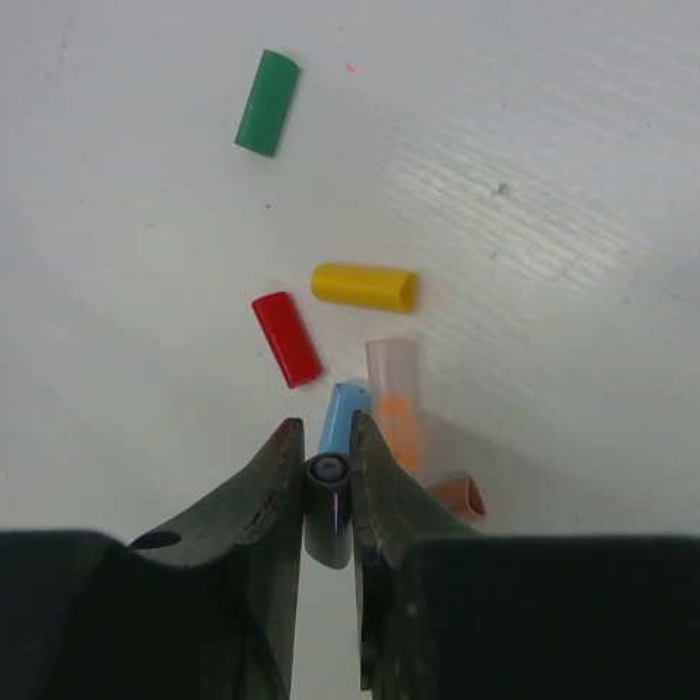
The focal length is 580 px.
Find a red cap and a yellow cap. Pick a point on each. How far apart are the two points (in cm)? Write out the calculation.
Red cap: pixel (277, 314), depth ~ 18.7 cm
Yellow cap: pixel (358, 285), depth ~ 17.2 cm
Gap across the image ~ 2.7 cm
Depth gap = 18.7 - 17.2 = 1.5 cm
Total distance = sqrt(gap across the image**2 + depth gap**2) = sqrt(2.7**2 + 1.5**2) = 3.1 cm
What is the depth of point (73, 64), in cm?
22.9
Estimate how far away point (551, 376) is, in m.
0.156
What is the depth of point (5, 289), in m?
0.259
